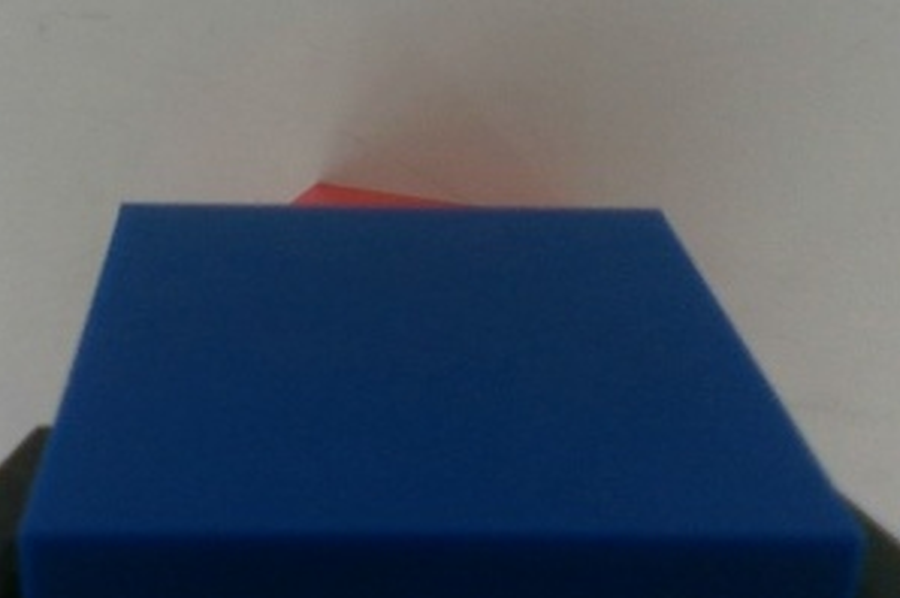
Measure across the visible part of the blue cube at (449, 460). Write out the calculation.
Physical size ≈ 6.0 cm
Edge pixels: (43, 460), (813, 460)
Size in pixels = 813 - 43 = 770 px
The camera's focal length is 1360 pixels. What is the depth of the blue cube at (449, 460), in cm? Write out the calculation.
Distance = focal length · physical size / size in pixels = 1360 · 6.0 / 770 = 10.6 cm
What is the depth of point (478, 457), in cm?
11.0
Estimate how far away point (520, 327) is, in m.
0.13
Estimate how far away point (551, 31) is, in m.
0.24
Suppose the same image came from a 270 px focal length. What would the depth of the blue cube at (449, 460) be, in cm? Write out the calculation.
Distance = focal length · physical size / size in pixels = 270 · 6.0 / 770 = 2.1 cm
